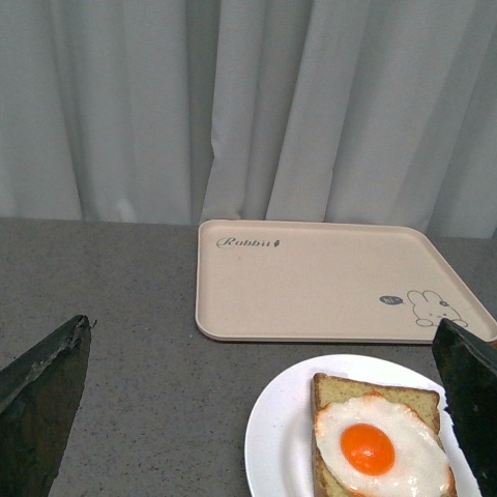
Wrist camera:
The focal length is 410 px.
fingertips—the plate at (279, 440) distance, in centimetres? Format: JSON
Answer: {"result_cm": 29.1}
